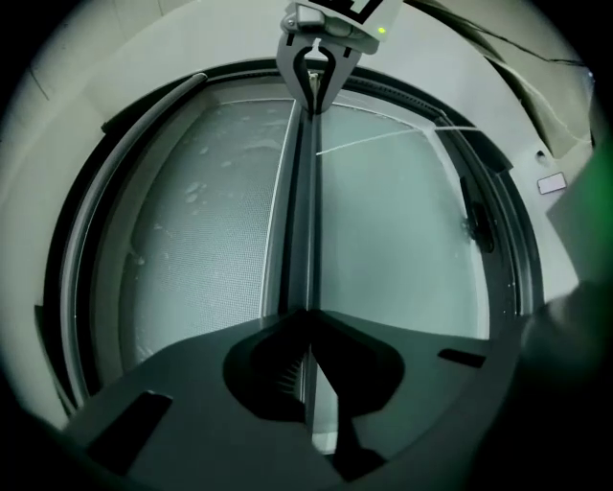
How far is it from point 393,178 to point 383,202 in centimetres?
6.8

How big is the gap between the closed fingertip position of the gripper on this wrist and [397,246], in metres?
0.16

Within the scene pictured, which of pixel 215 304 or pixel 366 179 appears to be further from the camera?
pixel 366 179

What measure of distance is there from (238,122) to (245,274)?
1.153 ft

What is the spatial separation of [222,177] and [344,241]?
22.3cm

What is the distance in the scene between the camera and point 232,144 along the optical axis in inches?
9.51

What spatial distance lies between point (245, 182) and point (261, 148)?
8.6 centimetres

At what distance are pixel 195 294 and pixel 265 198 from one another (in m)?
0.17

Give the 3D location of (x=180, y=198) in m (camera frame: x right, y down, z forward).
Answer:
(-0.219, -0.077, 0.198)

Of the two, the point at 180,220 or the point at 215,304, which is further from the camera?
the point at 180,220

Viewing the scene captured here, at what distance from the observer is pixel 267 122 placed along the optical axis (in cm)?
26.4

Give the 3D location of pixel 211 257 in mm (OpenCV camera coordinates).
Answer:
(-128, 19, 173)

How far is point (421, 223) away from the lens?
8.21 inches

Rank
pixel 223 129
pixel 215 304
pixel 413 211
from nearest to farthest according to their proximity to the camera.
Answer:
pixel 215 304 < pixel 413 211 < pixel 223 129

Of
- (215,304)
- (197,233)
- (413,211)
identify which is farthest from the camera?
(413,211)

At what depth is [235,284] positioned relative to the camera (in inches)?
6.55

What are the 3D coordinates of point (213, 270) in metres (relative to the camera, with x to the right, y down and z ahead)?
(-0.123, 0.036, 0.169)

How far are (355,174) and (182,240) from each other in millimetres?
294

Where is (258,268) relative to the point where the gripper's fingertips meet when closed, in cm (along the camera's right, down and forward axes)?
(-6.9, -2.2, 6.3)

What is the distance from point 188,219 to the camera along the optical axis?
18.9cm

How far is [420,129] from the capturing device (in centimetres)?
31.8

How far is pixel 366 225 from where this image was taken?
0.641ft

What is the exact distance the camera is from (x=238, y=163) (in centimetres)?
22.7

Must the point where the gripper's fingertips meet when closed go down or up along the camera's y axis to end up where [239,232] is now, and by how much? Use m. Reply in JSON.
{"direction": "up", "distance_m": 0.068}

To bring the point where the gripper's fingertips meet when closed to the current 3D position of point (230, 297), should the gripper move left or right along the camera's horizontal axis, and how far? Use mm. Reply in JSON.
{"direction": "left", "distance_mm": 103}

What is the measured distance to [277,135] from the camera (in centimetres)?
24.9

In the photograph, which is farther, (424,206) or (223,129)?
(223,129)
